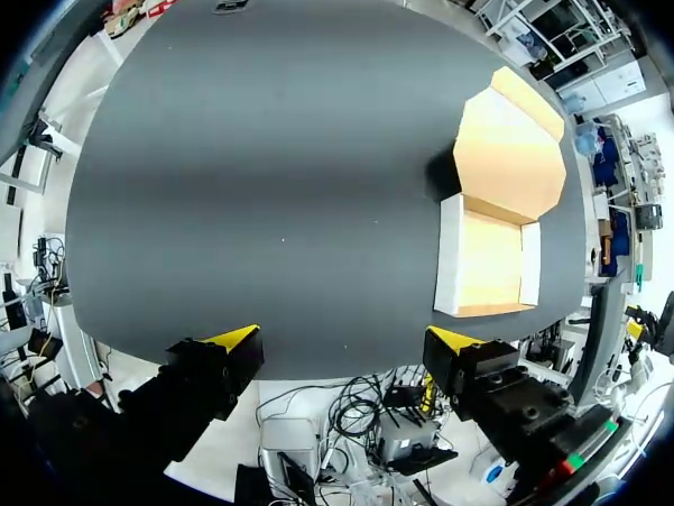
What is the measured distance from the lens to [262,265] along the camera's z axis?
0.766 ft

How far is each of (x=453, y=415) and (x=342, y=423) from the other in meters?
0.913

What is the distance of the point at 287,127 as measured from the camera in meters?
0.239

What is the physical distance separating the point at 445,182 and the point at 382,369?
254 mm

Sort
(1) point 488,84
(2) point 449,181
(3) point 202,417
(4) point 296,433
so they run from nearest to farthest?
(3) point 202,417
(2) point 449,181
(1) point 488,84
(4) point 296,433

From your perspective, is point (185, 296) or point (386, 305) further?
point (386, 305)

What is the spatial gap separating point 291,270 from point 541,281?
458mm

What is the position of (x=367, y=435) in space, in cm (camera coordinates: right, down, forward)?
(14.0, 90.6, 90.6)

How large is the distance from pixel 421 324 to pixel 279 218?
0.208 m

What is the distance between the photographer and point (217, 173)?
22.2 centimetres

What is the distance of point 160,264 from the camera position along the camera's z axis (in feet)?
0.683

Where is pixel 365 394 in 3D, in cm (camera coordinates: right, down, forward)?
(12.2, 64.3, 93.3)

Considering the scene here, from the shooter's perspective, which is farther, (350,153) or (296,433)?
(296,433)

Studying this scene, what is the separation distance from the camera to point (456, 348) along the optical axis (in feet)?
0.249

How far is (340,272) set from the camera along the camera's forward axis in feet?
0.822

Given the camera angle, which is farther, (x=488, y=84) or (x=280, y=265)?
(x=488, y=84)

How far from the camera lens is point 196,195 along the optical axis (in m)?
0.217

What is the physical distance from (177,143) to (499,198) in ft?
1.332

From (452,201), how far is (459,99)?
0.208m

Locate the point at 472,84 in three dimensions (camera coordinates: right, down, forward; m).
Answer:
(0.253, -0.315, 0.306)

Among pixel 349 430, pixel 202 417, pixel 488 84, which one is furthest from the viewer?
pixel 349 430

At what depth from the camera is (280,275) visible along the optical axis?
237 millimetres

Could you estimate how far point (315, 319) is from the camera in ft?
0.802
